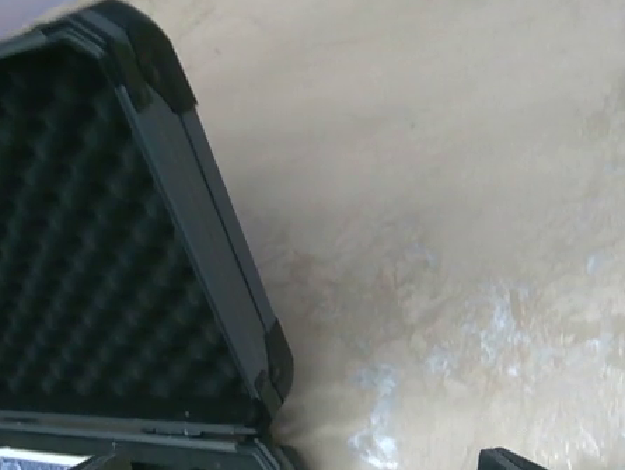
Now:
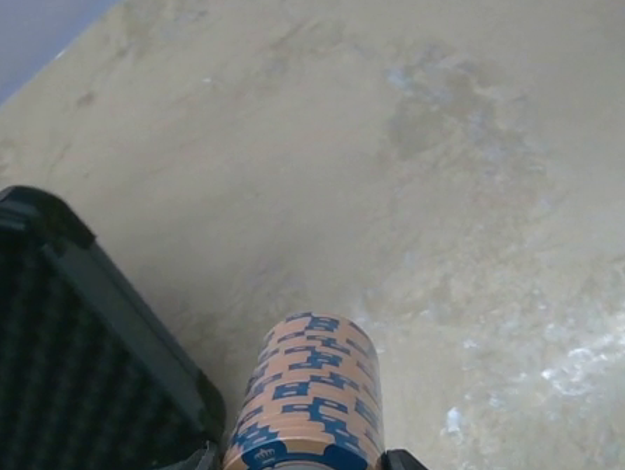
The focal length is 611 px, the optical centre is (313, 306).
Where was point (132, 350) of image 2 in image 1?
[197, 267]
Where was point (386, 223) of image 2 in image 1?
[576, 208]
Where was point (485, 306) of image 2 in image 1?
out of view
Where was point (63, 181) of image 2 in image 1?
[191, 52]
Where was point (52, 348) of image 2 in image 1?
[106, 235]
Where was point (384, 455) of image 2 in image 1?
on the gripper
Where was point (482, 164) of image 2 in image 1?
out of view
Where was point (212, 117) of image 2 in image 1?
[387, 15]
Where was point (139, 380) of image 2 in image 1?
[198, 309]
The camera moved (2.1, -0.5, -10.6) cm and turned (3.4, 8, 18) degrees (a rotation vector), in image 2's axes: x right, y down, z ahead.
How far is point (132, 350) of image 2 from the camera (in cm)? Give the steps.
In image 1: (197, 267)
Lens distortion: small
With the camera's turn undone = (197, 267) rotated by (-3.4, -8, -18) degrees = (106, 355)
Parallax in x = 106 - 132 = -26 px
Pixels from centre = 106 - 313 = -207 px
Depth = (focal length * move right - pixels from centre * move ahead) / parallax = (611 * 2.1 - (-207) * (-10.6)) / (-26) = (1283.1 - 2194.2) / (-26) = -911.1 / (-26) = 35.0 cm
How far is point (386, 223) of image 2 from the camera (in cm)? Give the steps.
In image 1: (576, 208)
Lens distortion: small
With the camera's turn undone = (576, 208) rotated by (-3.4, -8, -18) degrees = (445, 189)
Parallax in x = 445 - 386 = 59 px
Pixels from centre = 445 - 313 = 132 px
Depth = (focal length * move right - pixels from centre * move ahead) / parallax = (611 * 2.1 - 132 * (-10.6)) / 59 = (1283.1 - (-1399.2)) / 59 = 2682.3 / 59 = 45.5 cm
